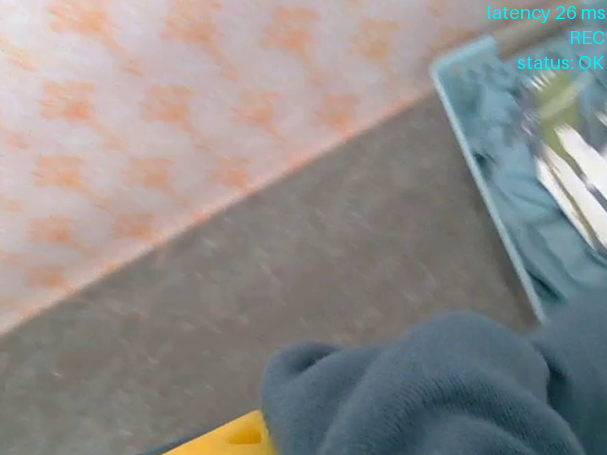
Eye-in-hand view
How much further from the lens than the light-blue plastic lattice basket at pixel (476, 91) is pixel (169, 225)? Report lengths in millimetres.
138
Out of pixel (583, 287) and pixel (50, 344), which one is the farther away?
pixel (50, 344)
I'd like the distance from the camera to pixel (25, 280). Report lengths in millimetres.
683
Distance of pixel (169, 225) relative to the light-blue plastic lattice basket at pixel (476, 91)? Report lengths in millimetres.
395
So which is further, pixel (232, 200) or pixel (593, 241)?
pixel (232, 200)
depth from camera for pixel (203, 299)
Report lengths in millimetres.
614
